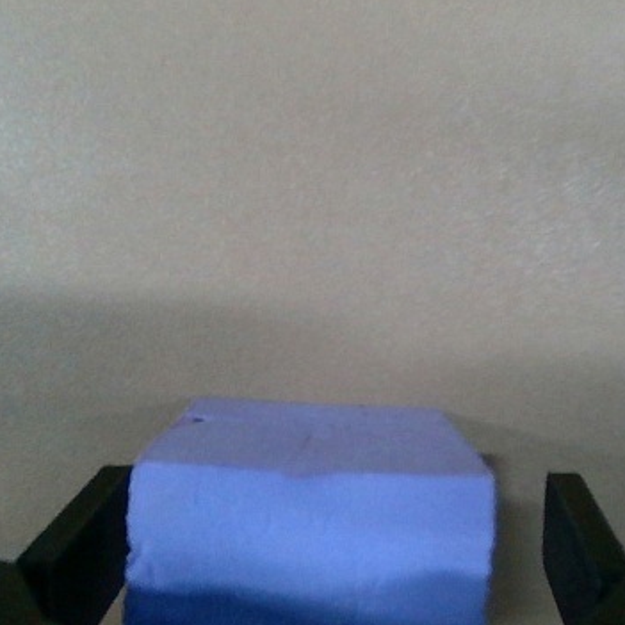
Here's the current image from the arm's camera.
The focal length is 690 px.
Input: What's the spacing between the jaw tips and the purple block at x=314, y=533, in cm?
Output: 5.6 centimeters
